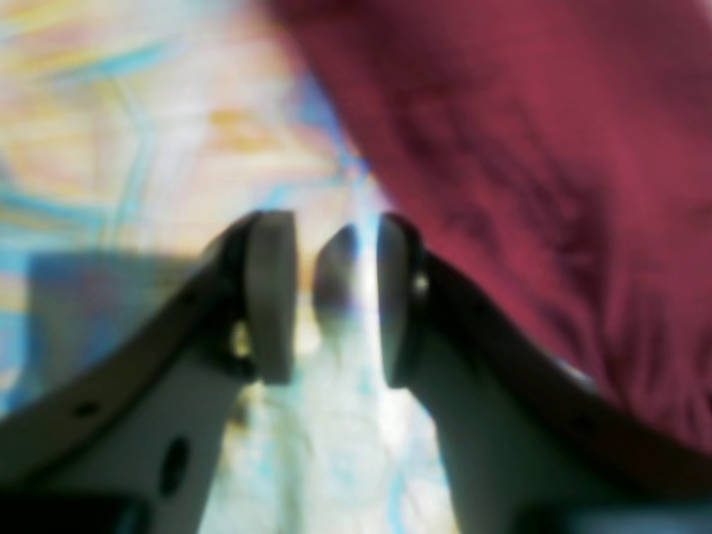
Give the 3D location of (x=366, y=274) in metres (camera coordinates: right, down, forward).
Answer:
(0.003, 0.002, 0.128)

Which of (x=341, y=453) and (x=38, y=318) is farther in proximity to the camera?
(x=341, y=453)

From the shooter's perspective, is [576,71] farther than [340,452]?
Yes

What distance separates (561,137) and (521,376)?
5.17 inches

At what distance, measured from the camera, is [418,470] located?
13.8 cm

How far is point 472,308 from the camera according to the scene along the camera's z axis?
3.17 inches

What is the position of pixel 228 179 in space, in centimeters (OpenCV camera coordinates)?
(-3.5, -2.4, 11.0)

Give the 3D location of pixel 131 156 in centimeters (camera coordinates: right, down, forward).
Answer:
(-5.7, -2.8, 9.9)

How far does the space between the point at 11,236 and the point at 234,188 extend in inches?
2.10

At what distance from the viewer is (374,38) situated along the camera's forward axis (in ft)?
0.424

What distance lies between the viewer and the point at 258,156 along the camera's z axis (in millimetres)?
113

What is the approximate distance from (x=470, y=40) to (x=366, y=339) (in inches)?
4.40

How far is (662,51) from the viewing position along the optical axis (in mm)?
190

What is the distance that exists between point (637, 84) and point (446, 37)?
0.099 meters

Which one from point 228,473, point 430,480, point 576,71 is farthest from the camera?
point 576,71

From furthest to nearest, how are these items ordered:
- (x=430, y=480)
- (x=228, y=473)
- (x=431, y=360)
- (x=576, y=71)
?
(x=576, y=71)
(x=430, y=480)
(x=228, y=473)
(x=431, y=360)

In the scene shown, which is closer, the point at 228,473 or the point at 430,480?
the point at 228,473

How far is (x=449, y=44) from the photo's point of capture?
5.66 inches

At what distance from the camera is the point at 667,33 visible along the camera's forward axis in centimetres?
19.1

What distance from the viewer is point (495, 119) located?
0.501 feet

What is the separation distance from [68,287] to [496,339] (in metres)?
0.097

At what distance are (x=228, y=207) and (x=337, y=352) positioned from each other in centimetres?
5.4

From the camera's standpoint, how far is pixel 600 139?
0.172 m
